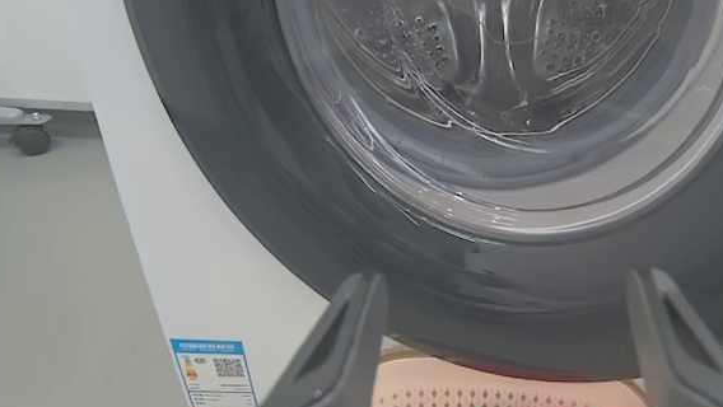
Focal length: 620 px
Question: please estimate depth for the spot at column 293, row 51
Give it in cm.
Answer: Roughly 38.3 cm from the viewpoint.

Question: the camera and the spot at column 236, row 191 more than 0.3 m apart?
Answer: Yes

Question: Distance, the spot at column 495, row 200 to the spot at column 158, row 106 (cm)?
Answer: 21.8 cm

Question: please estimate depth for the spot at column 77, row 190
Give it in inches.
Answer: About 39.6 in from the camera.

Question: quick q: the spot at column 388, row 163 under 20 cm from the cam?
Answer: No

